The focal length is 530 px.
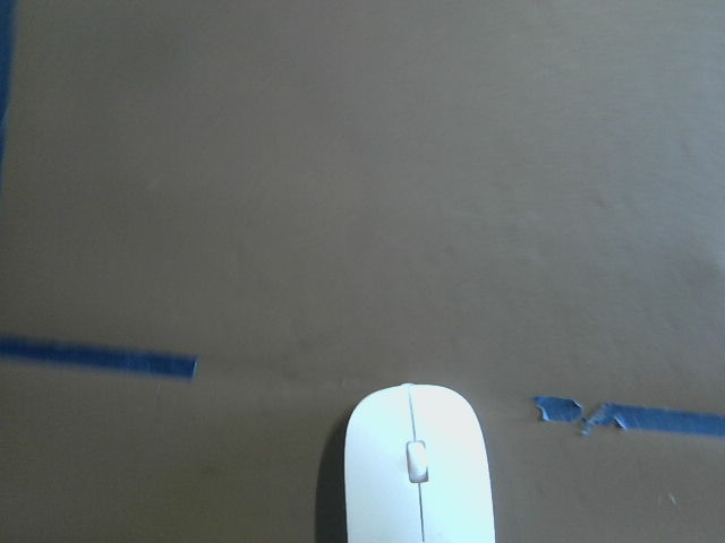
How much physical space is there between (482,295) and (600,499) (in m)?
0.10

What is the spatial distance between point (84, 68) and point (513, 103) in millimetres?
178

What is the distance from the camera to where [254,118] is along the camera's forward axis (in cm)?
21.8

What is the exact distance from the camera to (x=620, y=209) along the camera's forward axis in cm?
22.6

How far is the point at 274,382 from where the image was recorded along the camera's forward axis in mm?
222

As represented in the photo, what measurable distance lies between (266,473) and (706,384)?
0.637 feet

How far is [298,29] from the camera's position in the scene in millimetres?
218

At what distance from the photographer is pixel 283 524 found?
0.733ft

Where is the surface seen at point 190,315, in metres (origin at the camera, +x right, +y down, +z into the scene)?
(-0.072, 0.017, 0.219)

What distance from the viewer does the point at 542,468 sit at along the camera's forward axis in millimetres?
227

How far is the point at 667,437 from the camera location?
0.752ft

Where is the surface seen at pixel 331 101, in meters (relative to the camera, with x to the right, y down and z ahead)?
(-0.013, -0.072, 0.219)

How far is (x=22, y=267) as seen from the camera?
21.5 centimetres

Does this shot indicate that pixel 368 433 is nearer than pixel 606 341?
Yes

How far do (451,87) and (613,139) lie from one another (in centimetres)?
7.3

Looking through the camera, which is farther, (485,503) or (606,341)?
(606,341)

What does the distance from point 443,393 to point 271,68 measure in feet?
0.49

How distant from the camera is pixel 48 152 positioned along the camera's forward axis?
8.45 inches

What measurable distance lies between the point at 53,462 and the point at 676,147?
0.29m

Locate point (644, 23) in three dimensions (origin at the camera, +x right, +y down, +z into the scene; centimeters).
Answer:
(12.0, -10.8, 22.4)
